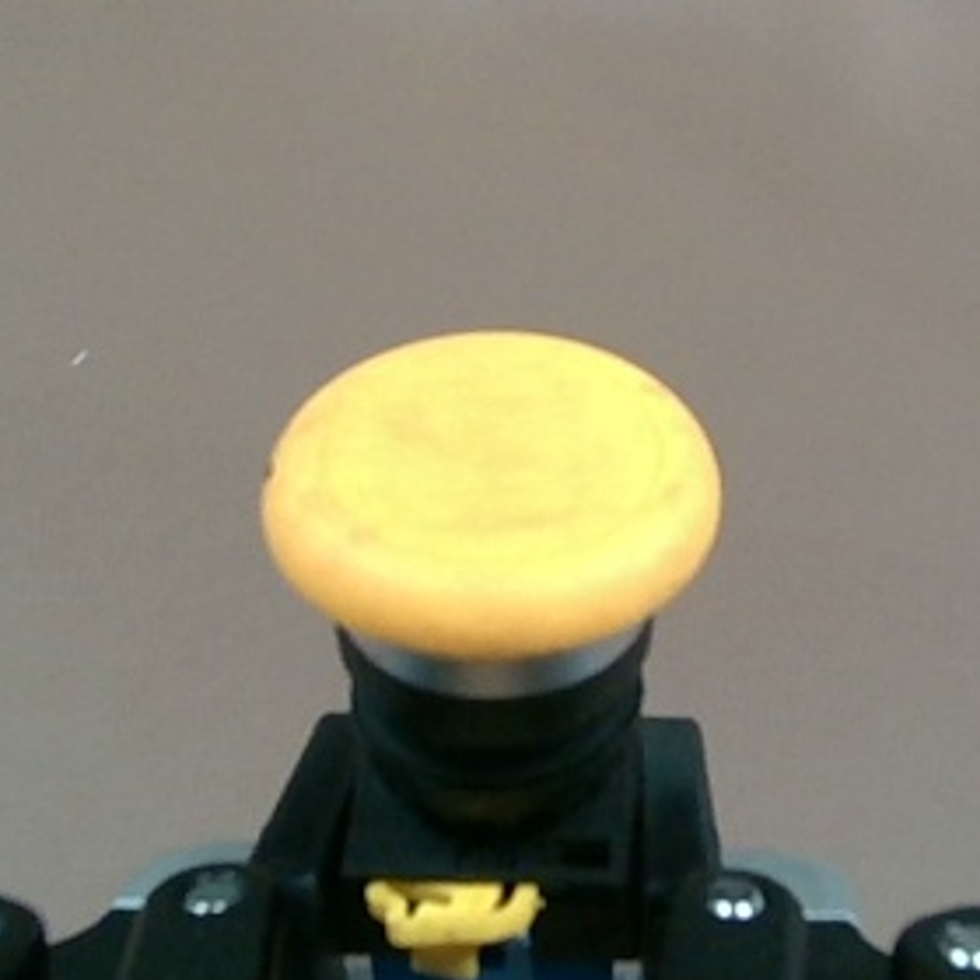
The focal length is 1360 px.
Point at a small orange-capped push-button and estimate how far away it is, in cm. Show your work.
Location: (484, 495)
Edges: (264, 497), (719, 497)
Size in the image = 719 - 264 = 455 px
Real size ≈ 3.8 cm
Distance = focal length × real size / size in the image = 1360 × 3.8 / 455 = 11.4 cm
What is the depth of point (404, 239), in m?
0.365
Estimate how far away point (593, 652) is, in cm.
11.4
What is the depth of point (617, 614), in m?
0.108
